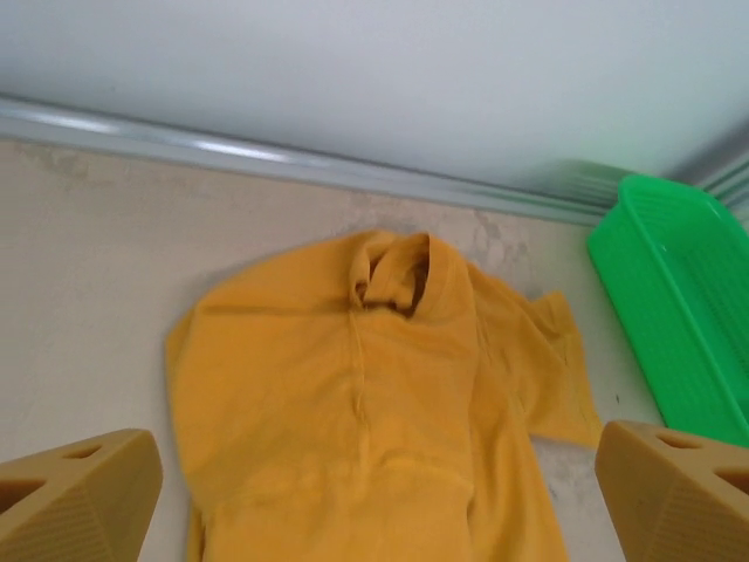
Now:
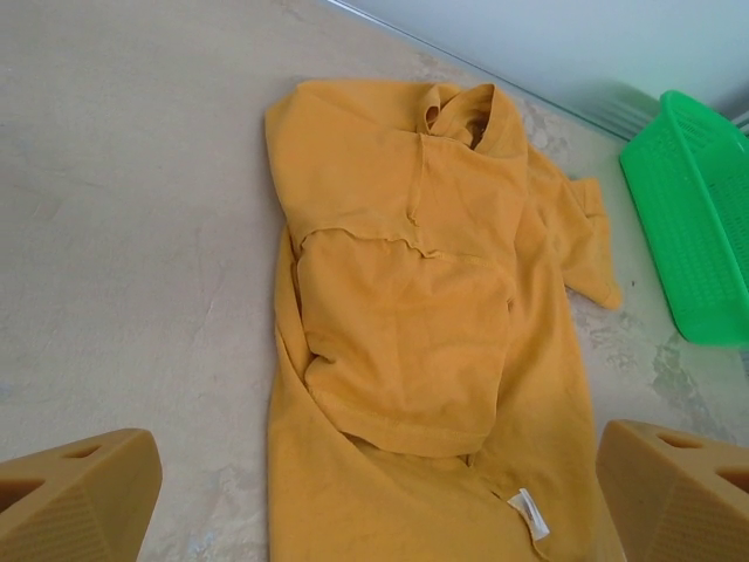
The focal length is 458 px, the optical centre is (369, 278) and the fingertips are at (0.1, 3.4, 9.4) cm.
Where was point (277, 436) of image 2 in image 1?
out of view
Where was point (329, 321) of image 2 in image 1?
out of view
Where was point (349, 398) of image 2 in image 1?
out of view
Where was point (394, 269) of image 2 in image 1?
[328, 523]
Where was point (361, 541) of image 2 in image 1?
out of view
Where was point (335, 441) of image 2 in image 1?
out of view
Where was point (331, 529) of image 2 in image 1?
out of view
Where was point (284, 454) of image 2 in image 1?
out of view
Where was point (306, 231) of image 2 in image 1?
[213, 505]
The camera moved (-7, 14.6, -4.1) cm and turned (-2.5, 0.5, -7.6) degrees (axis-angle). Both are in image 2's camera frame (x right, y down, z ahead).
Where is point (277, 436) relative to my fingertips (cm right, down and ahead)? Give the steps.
Match in image 1: out of view, so can't triangulate
Depth by eye ~ 28.1 cm
Right of the camera = (x - centre x) * depth / focal length = (277 - 369) * 28.1 / 458 = -5.6 cm
Down from the camera = (y - centre y) * depth / focal length = (436 - 278) * 28.1 / 458 = 9.7 cm
Offset = (right, down, depth) - fingertips = (-5.6, 9.7, 28.1) - (0.1, 3.4, 9.4) = (-5.7, 6.3, 18.7) cm
Between the fingers? no
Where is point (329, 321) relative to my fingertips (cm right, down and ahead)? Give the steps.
Match in image 1: out of view, so can't triangulate
Depth by eye ~ 30.1 cm
Right of the camera = (x - centre x) * depth / focal length = (329 - 369) * 30.1 / 458 = -2.6 cm
Down from the camera = (y - centre y) * depth / focal length = (321 - 278) * 30.1 / 458 = 2.8 cm
Offset = (right, down, depth) - fingertips = (-2.6, 2.8, 30.1) - (0.1, 3.4, 9.4) = (-2.7, -0.6, 20.7) cm
Between the fingers? no
